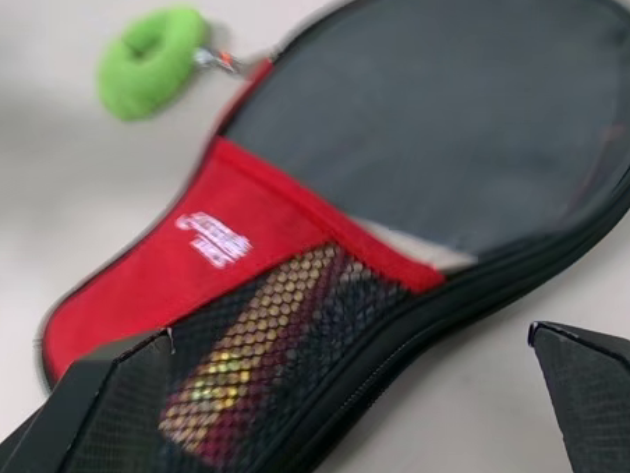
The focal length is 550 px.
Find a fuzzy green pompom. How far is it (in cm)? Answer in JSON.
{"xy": [147, 66], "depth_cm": 29.6}
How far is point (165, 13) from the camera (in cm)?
31.2
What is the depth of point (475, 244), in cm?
19.3
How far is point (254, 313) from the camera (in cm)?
19.3
